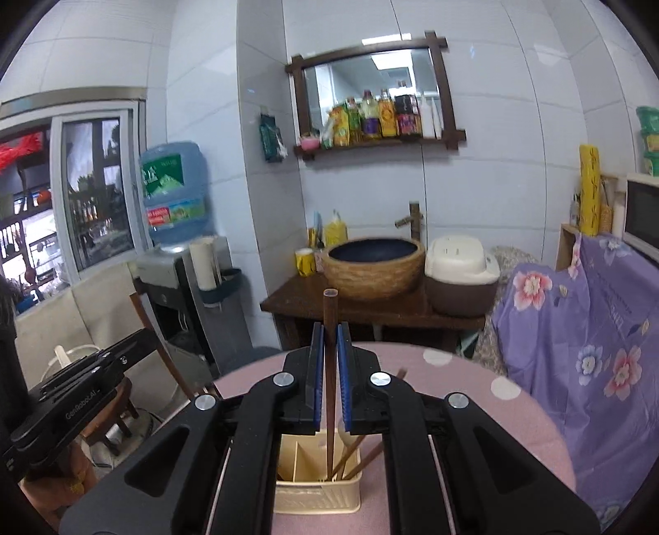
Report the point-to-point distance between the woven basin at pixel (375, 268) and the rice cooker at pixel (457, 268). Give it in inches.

9.9

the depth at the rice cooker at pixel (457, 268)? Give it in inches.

24.0

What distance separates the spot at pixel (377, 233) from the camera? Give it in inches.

45.6

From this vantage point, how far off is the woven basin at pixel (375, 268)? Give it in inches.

30.1

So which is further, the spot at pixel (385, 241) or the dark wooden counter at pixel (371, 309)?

spot at pixel (385, 241)

